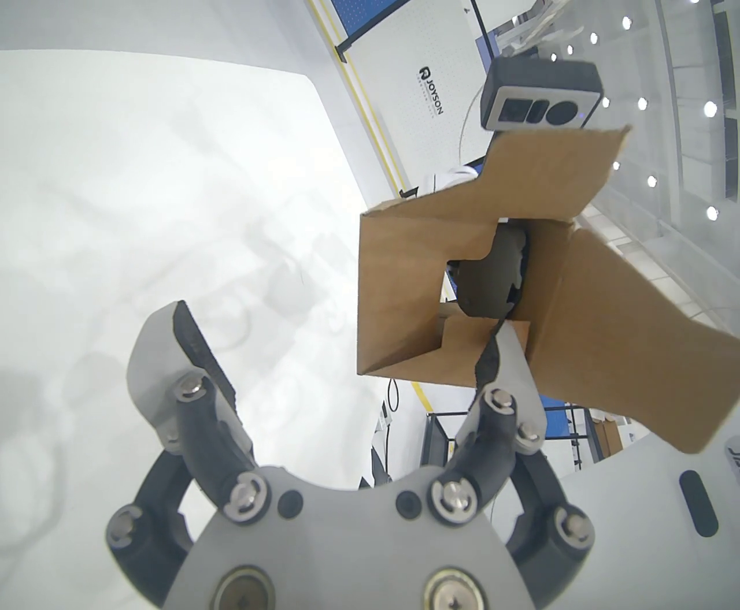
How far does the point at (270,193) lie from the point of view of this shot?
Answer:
approximately 0.379 m
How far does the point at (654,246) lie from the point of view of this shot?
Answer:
approximately 4.093 m
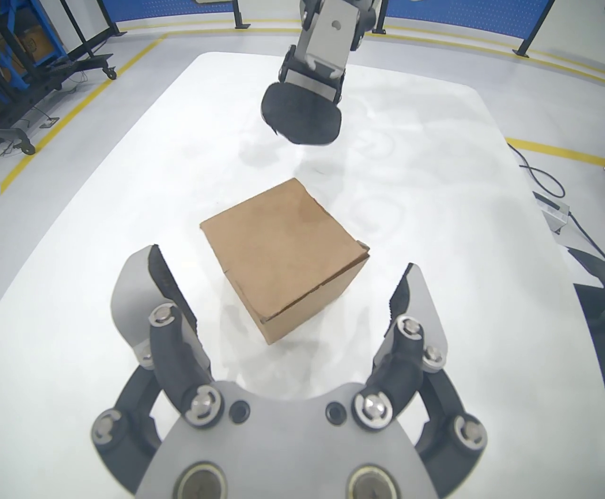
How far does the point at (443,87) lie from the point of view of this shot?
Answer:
approximately 0.430 m
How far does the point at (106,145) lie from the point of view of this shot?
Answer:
approximately 1.296 m
